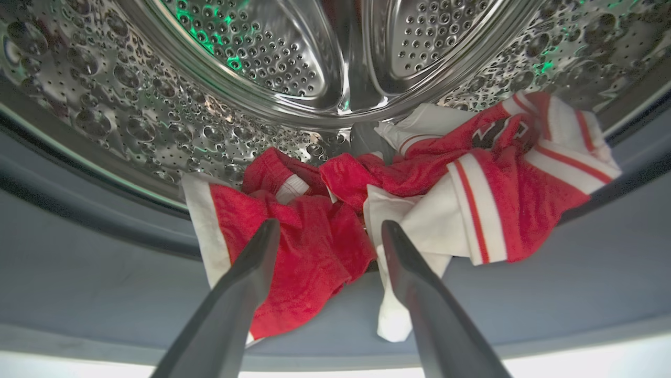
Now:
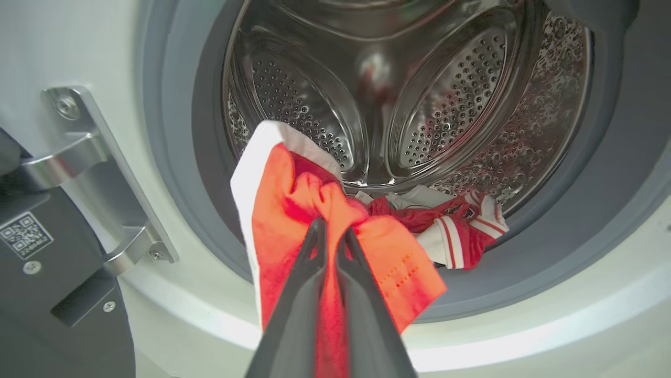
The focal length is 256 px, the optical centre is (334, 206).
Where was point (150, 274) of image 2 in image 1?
out of view
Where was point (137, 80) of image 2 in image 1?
out of view
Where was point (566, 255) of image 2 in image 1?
out of view
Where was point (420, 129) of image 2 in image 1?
[419, 9]
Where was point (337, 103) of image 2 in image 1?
out of view
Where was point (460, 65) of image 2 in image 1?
out of view
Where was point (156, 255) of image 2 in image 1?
out of view
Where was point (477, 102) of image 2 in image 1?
out of view
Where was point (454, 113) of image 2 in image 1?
out of view
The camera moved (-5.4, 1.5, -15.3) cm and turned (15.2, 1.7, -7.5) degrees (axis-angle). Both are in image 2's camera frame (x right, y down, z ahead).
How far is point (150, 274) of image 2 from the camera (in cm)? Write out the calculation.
Match in image 1: out of view, so can't triangulate
Estimated depth ~ 21.3 cm
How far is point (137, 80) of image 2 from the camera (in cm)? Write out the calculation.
Match in image 1: out of view, so can't triangulate
Estimated depth ~ 12.1 cm
